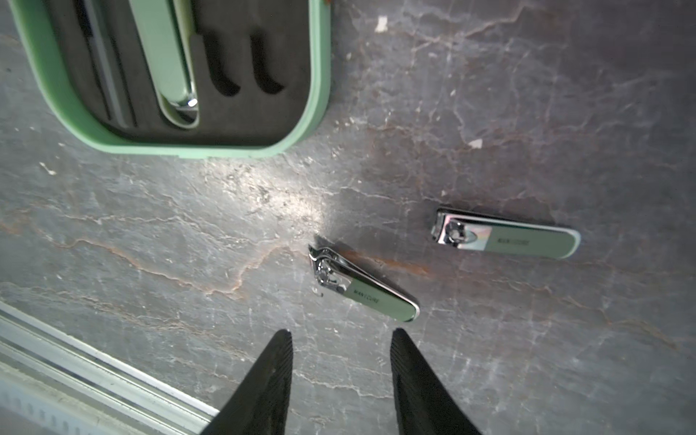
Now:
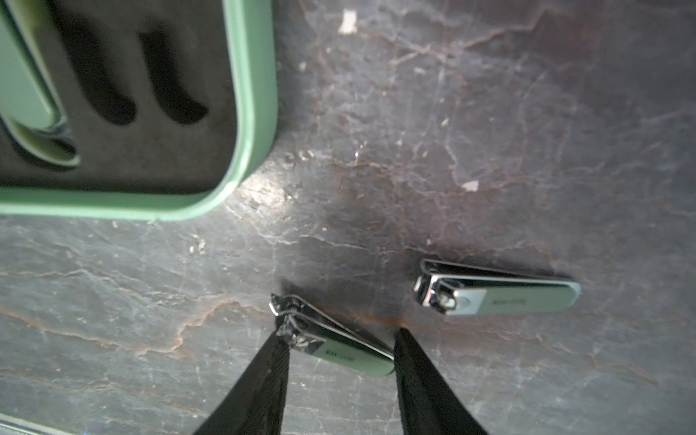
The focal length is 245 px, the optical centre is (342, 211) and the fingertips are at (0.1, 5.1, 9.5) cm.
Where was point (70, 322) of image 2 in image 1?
[161, 262]
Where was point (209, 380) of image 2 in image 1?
[258, 322]
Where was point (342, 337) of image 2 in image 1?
[371, 279]
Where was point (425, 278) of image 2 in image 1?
[440, 220]
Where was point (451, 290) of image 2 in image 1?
[462, 225]
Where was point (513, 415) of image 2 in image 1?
[531, 376]
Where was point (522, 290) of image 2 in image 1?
[524, 231]
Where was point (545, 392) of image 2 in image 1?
[560, 351]
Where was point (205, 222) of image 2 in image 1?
[271, 174]
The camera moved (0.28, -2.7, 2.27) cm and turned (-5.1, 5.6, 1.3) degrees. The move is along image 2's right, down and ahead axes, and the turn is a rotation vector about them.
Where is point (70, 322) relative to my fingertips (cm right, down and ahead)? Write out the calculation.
Same point in image 1: (161, 262)
Lens distortion: small
Corrected for the turn = (161, 262) rotated by (5.1, -5.6, -1.3) degrees = (125, 247)
Shift in y = 247 - 322 = -75 px
Pixels from centre = 247 - 211 = 36 px
Depth = (focal length * move down - pixels from centre * move ahead) / shift = (245 * (-2.7) - 36 * 2.27) / (-75) = (-661.5 - 81.72) / (-75) = -743.22 / (-75) = 9.9 cm
Right of the camera: about -11.1 cm
Down from the camera: about 4.2 cm
From the fingertips = (right, down, depth) - fingertips = (-11.1, 4.2, 9.9) - (0.1, 5.1, 9.5) = (-11.2, -0.9, 0.4) cm
Between the fingers? no
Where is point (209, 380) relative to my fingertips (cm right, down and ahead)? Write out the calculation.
Same point in image 1: (258, 322)
Lens distortion: small
Corrected for the turn = (258, 322) rotated by (5.1, -5.6, -1.3) degrees = (236, 302)
Shift in y = 302 - 380 = -78 px
Pixels from centre = 302 - 211 = 91 px
Depth = (focal length * move down - pixels from centre * move ahead) / shift = (245 * (-2.7) - 91 * 2.27) / (-78) = (-661.5 - 206.57) / (-78) = -868.07 / (-78) = 11.1 cm
Right of the camera: about -6.0 cm
Down from the camera: about 7.2 cm
From the fingertips = (right, down, depth) - fingertips = (-6.0, 7.2, 11.1) - (0.1, 5.1, 9.5) = (-6.1, 2.1, 1.6) cm
Between the fingers? no
